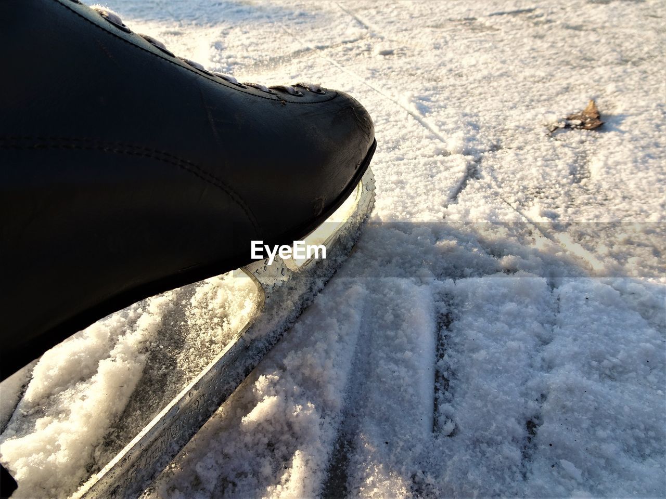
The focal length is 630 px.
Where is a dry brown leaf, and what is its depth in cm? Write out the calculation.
Position in the image: (579, 120)
Opposite edges: (548, 130), (599, 114)
Apparent size = sqrt((599 - 548)**2 + (130 - 114)**2) = 53 px
True size ~ 5.5 cm
Depth = focal length * true size / apparent size = 630 * 5.5 / 53 = 65.4 cm
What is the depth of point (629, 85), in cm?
70.2
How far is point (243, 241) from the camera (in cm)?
39.0
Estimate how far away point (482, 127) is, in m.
0.659
